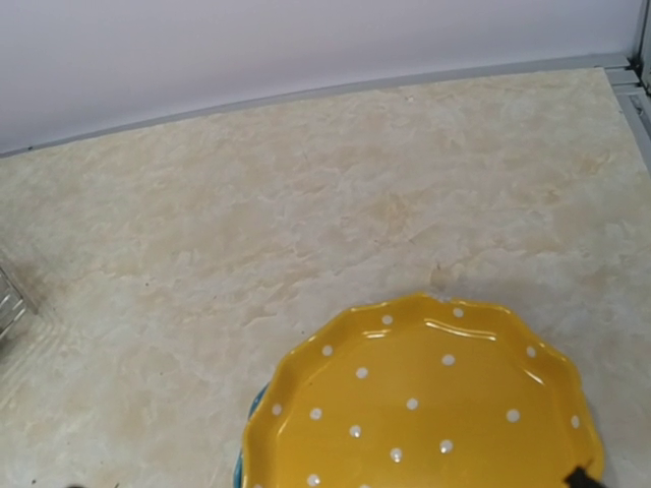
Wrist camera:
estimated depth of the surface at (392, 279) ... 37.8 centimetres
Distance (the surface at (523, 437), the surface at (645, 125)) ... 32.5 centimetres
the surface at (353, 82) camera range ... 55.4 centimetres
the surface at (523, 437) depth value ... 25.5 centimetres
the surface at (645, 125) depth estimate ... 41.8 centimetres
the surface at (463, 217)/the surface at (52, 248) farther from lens ... the surface at (52, 248)
